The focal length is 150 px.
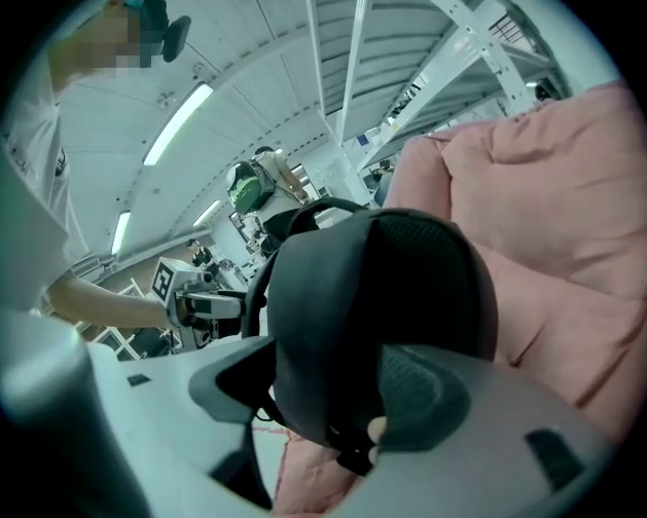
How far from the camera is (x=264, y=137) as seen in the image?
2842mm

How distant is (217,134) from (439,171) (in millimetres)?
3280

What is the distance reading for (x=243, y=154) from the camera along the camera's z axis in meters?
2.99

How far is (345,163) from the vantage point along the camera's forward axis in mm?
4300

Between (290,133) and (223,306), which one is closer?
(223,306)

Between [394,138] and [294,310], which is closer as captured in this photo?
[294,310]

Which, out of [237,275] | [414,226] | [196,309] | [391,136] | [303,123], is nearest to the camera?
[414,226]

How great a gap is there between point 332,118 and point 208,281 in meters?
4.50

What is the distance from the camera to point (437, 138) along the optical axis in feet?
0.82

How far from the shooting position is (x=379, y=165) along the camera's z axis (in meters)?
4.45

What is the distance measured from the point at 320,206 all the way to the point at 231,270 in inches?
236.46

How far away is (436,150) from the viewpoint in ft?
0.81

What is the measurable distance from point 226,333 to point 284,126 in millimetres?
4003

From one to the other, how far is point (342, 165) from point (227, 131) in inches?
128.59

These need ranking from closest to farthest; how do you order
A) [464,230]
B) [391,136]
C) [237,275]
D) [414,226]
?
[414,226] → [464,230] → [391,136] → [237,275]

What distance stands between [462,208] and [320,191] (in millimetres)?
4760

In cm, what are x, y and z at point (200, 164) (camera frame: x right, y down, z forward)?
(-246.0, -188.9, 234.3)

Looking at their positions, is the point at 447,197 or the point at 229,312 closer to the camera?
the point at 229,312

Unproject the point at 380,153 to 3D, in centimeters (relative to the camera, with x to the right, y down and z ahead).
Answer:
(45.0, -84.2, 106.4)

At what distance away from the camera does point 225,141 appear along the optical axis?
222.5 centimetres

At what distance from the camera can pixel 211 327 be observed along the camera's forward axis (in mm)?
240

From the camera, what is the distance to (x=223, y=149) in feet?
7.92

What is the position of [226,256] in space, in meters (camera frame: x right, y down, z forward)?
(-3.564, -0.101, 5.197)
